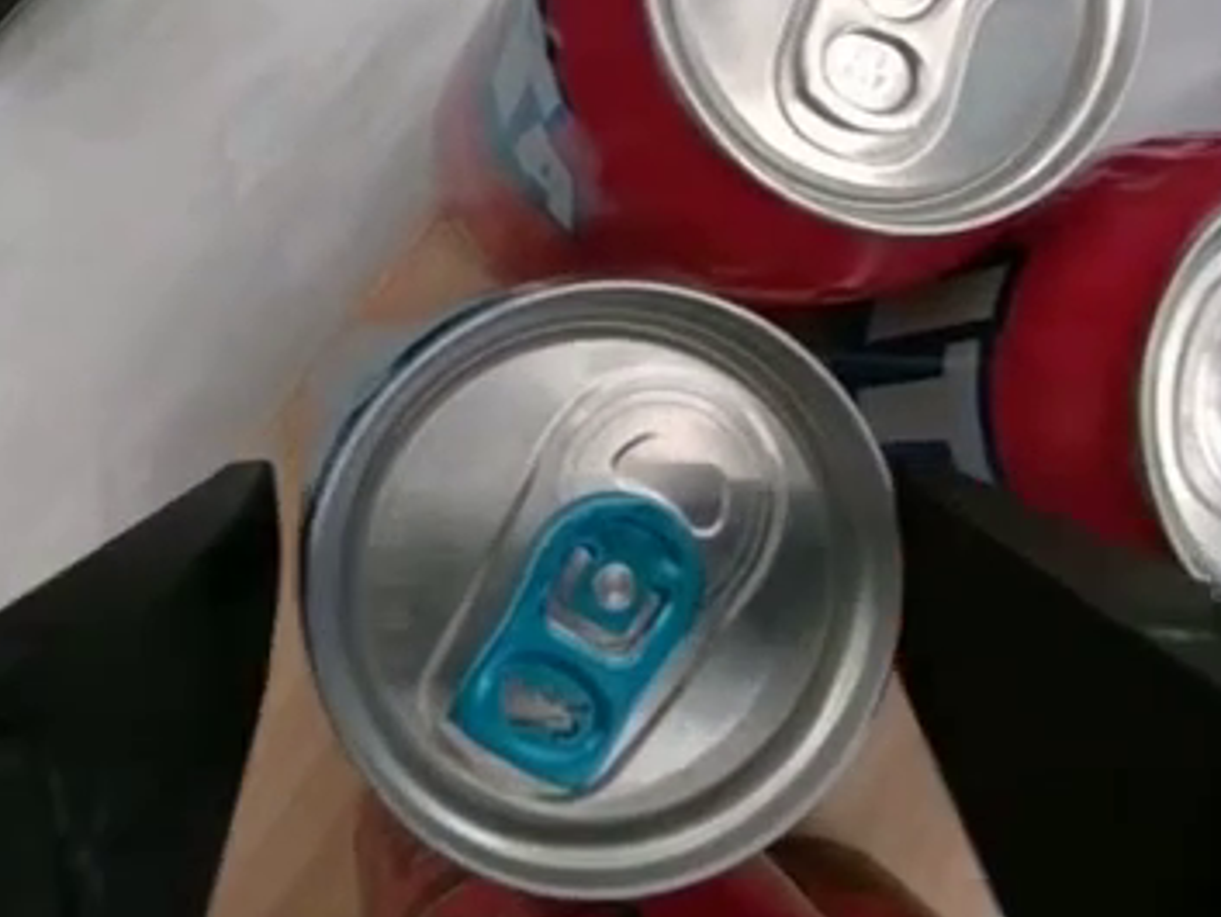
> would the silver can at (607, 565) be more than 1.6in across
yes
> What distance is the silver can at (607, 565) from the camera at? Use a full sentence.
The silver can at (607, 565) has a depth from the camera of 3.8in.
